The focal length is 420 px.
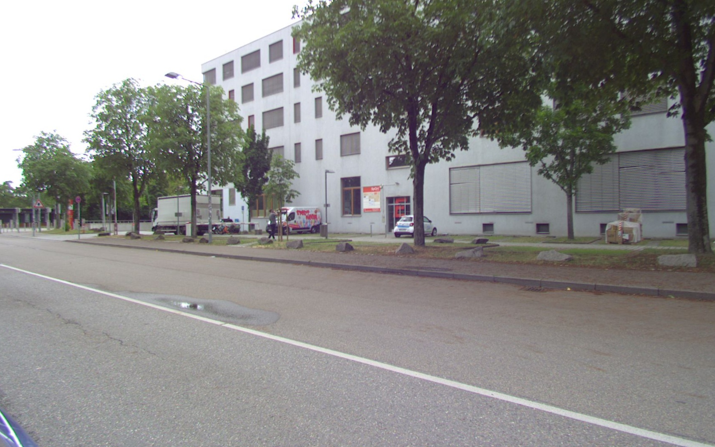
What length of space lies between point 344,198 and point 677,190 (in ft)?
78.7

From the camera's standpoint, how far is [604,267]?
416 inches

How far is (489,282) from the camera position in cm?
963

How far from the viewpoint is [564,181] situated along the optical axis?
2389 cm

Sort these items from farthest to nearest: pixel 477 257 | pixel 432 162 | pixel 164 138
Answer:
1. pixel 164 138
2. pixel 432 162
3. pixel 477 257

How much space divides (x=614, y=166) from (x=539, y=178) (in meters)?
4.09

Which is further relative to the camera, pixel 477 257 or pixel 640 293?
pixel 477 257

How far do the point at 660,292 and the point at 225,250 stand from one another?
15.8 m

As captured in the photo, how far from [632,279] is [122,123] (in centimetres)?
3007

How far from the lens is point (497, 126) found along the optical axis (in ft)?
48.9

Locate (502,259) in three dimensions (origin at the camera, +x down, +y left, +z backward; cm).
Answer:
(102, -419, -1238)

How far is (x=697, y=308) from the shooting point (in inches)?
265

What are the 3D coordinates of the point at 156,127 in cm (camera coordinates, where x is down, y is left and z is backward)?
(-674, 1453, -2968)

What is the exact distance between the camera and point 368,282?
984 centimetres

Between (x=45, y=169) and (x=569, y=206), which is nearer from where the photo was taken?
(x=569, y=206)

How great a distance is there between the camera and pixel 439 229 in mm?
32154

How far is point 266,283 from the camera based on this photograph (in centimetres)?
1001

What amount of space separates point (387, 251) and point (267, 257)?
14.3ft

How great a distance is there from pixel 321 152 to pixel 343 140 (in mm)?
2867

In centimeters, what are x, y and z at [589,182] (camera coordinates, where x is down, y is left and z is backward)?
(-245, -1413, -2617)

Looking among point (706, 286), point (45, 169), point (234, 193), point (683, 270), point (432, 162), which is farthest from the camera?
point (234, 193)

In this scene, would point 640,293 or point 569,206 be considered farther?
point 569,206

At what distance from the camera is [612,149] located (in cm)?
2256
